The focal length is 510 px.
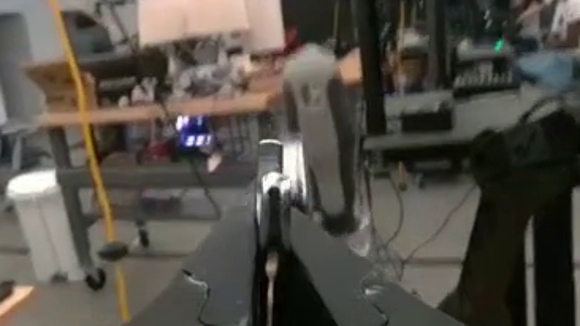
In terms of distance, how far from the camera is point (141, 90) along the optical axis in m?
2.606

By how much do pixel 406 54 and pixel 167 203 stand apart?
198.6 cm

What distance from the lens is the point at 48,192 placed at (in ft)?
9.842

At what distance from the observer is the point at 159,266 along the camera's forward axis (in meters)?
3.254

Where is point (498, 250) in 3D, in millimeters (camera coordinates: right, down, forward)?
(216, 92, 576)

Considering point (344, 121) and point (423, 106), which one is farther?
point (423, 106)

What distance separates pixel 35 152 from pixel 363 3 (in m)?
3.814

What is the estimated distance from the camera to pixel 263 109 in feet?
7.163

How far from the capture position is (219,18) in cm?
210.0

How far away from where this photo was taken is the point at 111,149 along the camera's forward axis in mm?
2962

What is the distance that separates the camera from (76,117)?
102.34 inches

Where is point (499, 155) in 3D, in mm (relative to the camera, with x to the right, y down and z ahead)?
(191, -7, 501)

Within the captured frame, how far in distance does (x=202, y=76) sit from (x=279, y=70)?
0.391 metres

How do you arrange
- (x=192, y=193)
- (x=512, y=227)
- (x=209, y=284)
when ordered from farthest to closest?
(x=192, y=193) > (x=512, y=227) > (x=209, y=284)

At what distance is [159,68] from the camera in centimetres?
246.1

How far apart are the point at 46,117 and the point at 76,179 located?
1.260ft

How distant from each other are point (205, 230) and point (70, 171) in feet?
3.615

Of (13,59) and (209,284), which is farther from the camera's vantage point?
(13,59)

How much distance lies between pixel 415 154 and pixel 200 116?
4.658 ft

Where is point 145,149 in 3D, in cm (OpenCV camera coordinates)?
(-81.4, -7.5, 279.5)

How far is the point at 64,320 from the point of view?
9.188ft

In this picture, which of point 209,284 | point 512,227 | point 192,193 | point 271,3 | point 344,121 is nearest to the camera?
point 209,284

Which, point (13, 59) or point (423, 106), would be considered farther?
point (13, 59)
